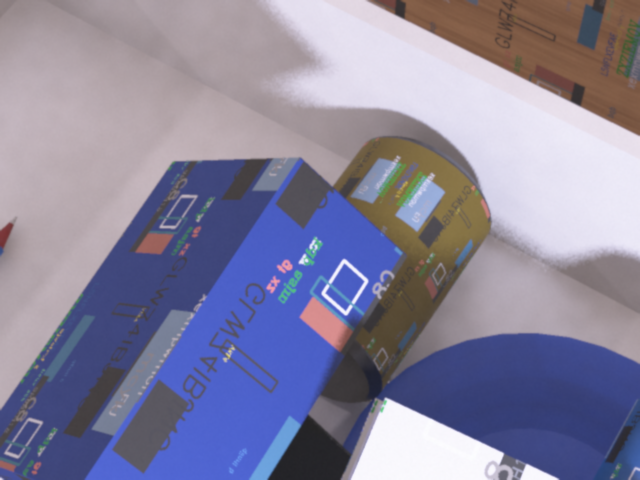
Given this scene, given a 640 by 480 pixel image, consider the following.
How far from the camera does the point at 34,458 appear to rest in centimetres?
67.5

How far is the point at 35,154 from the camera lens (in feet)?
2.927

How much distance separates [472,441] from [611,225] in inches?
7.37

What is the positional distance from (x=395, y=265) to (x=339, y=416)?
136 millimetres

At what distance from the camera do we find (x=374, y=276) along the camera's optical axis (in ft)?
2.293

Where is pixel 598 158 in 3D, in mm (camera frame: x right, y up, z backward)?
(124, 36, -771)

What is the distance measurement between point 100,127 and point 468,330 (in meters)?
0.221

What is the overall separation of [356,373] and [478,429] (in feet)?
0.239

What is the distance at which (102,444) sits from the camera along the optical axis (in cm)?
64.1

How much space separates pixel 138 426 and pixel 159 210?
130 millimetres

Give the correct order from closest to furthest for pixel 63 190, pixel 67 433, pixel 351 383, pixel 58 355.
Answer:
pixel 67 433 < pixel 58 355 < pixel 351 383 < pixel 63 190

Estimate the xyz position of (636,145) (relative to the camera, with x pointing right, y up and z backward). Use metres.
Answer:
(0.138, 0.041, -0.758)

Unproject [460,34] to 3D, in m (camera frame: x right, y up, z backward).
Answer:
(0.106, 0.155, -1.307)

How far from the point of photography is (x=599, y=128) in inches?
30.04

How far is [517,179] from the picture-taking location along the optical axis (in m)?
0.819

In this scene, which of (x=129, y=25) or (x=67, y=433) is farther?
(x=129, y=25)

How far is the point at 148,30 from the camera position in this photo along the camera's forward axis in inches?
35.69

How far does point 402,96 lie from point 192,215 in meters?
0.150

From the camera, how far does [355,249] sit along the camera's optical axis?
69.4cm

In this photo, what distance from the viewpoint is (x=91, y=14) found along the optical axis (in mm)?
927

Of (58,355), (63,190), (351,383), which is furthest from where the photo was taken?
(63,190)

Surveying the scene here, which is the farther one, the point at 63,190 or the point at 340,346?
the point at 63,190

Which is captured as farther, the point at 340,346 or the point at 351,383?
the point at 351,383
